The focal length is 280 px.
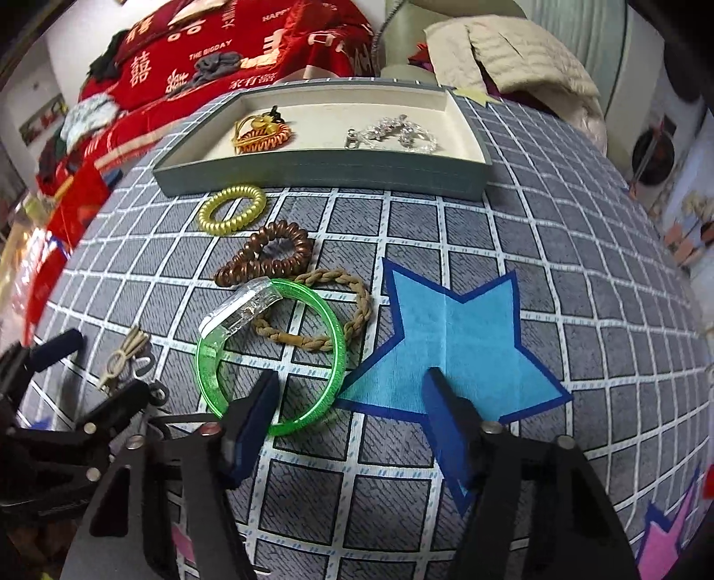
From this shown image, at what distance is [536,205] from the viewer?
0.19 metres

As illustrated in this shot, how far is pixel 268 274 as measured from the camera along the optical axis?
143 millimetres

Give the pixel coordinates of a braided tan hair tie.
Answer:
(363, 303)

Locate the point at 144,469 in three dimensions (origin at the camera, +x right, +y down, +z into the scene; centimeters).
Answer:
(-5.9, 4.7, 5.1)

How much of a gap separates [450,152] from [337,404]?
0.24 meters

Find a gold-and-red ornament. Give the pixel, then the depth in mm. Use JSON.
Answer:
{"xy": [263, 132], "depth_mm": 241}

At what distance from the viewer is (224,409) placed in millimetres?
114

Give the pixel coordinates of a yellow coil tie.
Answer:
(232,207)

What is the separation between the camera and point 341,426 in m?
0.12

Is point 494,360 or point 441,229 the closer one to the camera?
point 494,360

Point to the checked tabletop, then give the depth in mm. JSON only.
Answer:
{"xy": [491, 232], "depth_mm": 172}

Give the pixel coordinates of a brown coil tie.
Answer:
[267, 258]

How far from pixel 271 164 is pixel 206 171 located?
0.06 meters

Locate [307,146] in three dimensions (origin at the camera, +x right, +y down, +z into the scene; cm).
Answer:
(-4.0, -15.2, 23.0)

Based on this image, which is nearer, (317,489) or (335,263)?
(317,489)

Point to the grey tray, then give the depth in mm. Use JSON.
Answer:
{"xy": [321, 171], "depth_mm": 185}

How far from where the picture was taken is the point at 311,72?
672mm

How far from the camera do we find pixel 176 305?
15.3cm

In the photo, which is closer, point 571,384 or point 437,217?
point 571,384

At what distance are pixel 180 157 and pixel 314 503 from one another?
0.32m

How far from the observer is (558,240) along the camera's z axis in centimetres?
16.7

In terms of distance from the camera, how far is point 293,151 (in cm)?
17.0

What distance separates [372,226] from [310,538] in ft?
0.60
